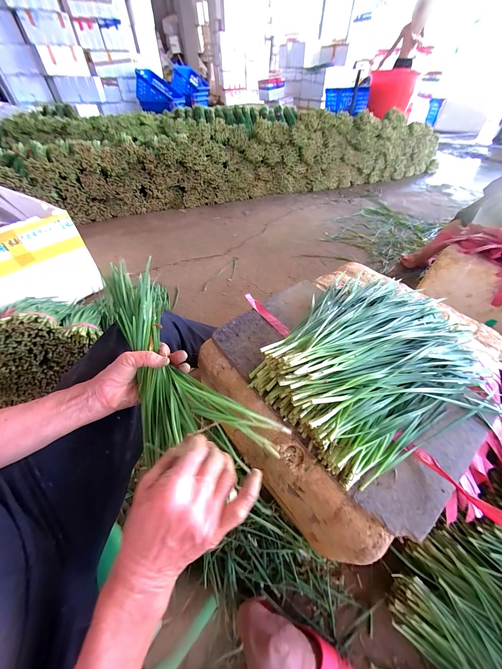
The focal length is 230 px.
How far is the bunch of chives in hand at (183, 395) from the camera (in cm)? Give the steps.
Edge pixels: (119, 262), (278, 458)
Physical size ≈ 38.2 cm
Size in the image = √((278 − 119)² + (458 − 262)²) = 252 px
Distance = focal length × physical size / size in the image = 230 × 38.2 / 252 = 34.9 cm
